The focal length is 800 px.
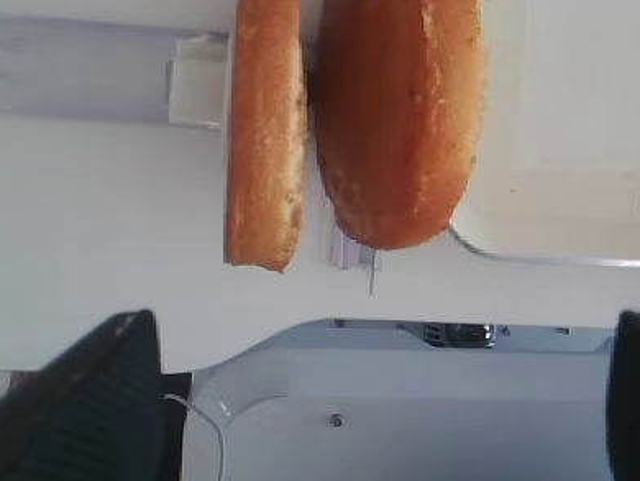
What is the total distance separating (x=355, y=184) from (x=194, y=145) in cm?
7.6

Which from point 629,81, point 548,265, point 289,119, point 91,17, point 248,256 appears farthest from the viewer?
point 548,265

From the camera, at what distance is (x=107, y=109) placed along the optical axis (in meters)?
0.283

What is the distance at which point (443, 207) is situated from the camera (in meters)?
0.210

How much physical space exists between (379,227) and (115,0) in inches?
4.88

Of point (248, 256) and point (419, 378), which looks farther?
point (419, 378)

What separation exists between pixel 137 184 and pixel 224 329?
2.52 inches

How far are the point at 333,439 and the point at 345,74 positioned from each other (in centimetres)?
37.4

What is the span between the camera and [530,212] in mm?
309

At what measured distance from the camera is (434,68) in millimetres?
192

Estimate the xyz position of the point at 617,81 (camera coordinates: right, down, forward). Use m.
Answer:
(0.113, -0.060, 0.296)

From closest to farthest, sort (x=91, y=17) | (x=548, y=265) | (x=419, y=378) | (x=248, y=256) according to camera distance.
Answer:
1. (x=248, y=256)
2. (x=91, y=17)
3. (x=548, y=265)
4. (x=419, y=378)

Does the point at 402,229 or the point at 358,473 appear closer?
the point at 402,229

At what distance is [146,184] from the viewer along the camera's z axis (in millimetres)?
293

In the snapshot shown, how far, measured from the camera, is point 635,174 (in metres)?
0.308

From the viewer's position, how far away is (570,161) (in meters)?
0.304

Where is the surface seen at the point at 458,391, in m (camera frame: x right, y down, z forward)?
(0.096, 0.103, 0.562)

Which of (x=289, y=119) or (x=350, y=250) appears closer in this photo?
(x=289, y=119)

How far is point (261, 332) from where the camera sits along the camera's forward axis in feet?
1.034

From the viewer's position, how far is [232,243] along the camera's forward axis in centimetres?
20.7

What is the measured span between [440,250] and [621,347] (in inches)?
7.86

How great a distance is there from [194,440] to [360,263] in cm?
30.1

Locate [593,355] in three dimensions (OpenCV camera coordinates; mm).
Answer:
(190, 80, 559)
